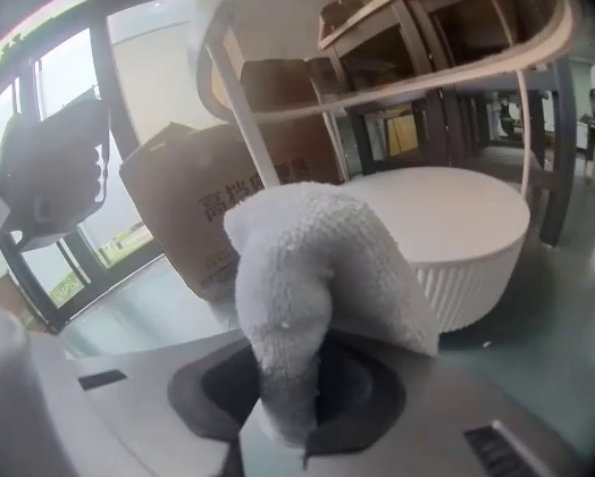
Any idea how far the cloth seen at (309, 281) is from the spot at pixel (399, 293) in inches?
1.5
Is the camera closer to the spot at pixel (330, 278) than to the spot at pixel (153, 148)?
Yep
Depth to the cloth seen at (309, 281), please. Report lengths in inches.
2.5
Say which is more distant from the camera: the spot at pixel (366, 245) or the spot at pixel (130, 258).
spot at pixel (130, 258)
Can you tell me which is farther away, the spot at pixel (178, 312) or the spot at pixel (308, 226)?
spot at pixel (178, 312)
